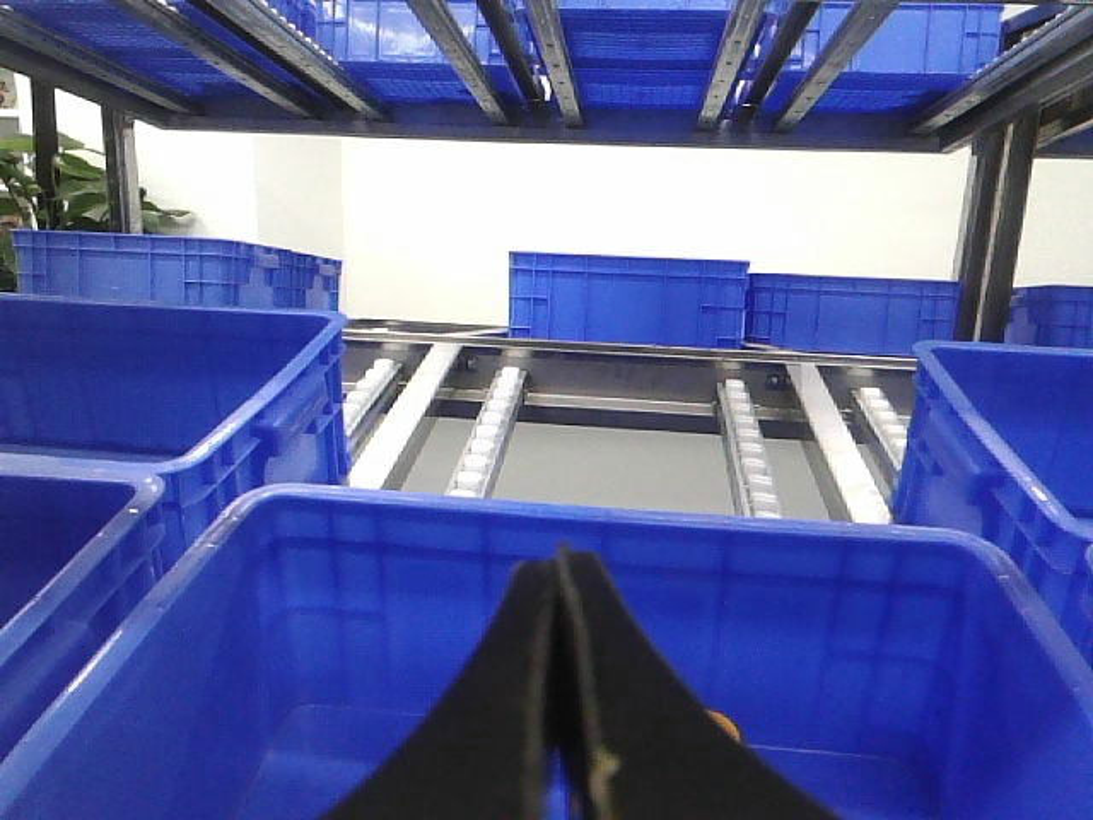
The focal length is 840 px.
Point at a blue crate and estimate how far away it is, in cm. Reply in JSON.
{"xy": [639, 299], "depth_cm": 150.7}
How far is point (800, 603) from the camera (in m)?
0.486
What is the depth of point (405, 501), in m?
0.492
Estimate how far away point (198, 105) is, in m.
2.103
